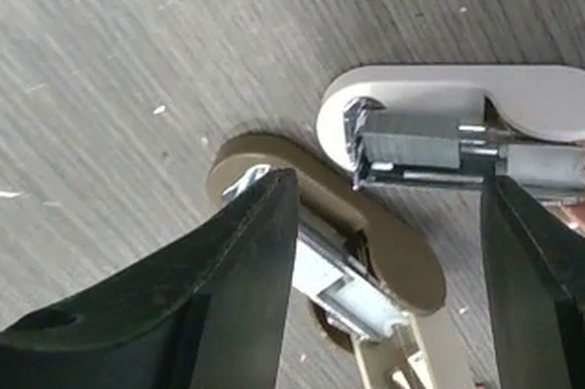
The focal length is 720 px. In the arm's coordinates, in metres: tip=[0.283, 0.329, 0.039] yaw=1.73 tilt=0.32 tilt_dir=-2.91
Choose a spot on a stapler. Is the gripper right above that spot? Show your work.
Stapler: at (454, 126)
Where the gripper would land: (389, 149)
Offset right in the image: about 0.014 m
Offset up in the image: about 0.006 m
Image right, in the arm's axes = (cos(yaw), sin(yaw)) = (cos(1.73), sin(1.73)) = (-0.159, 0.987)
Image up, in the arm's axes = (-sin(yaw), cos(yaw)) = (-0.987, -0.159)
Move = offset right * image right + offset up * image up = 0.014 * (-0.159, 0.987) + 0.006 * (-0.987, -0.159) = (-0.008, 0.013) m
Goal = tip + move = (0.283, 0.329) + (-0.008, 0.013) = (0.275, 0.342) m
Distance to move = sqrt((-0.008)^2 + 0.013^2) = 0.015 m
Lined up (within 0.02 m)? 0.015 < 0.02, so yes
